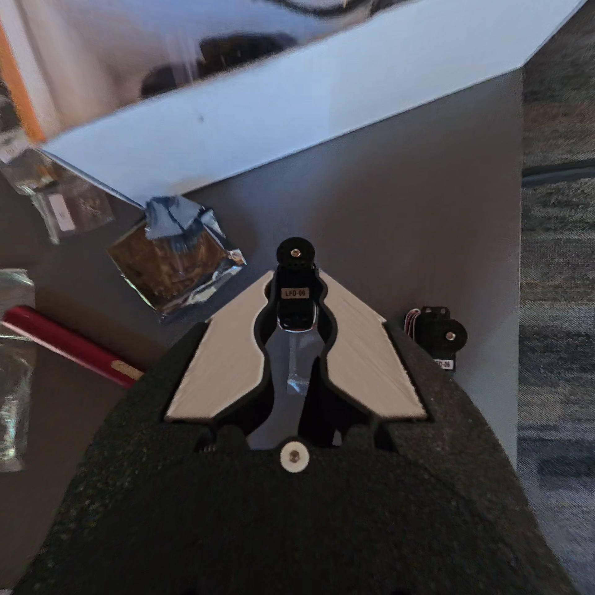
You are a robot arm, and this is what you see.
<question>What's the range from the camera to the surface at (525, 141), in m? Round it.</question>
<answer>It's roughly 0.92 metres from the lens.</answer>
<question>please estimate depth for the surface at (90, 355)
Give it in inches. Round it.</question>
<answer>I'd estimate 8 inches.</answer>
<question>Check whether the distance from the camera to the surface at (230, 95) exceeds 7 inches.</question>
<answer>No.</answer>
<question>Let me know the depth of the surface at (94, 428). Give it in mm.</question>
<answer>211 millimetres or so.</answer>
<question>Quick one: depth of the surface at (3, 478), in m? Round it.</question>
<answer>The depth is 0.21 metres.</answer>
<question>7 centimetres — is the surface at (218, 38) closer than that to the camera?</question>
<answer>No.</answer>
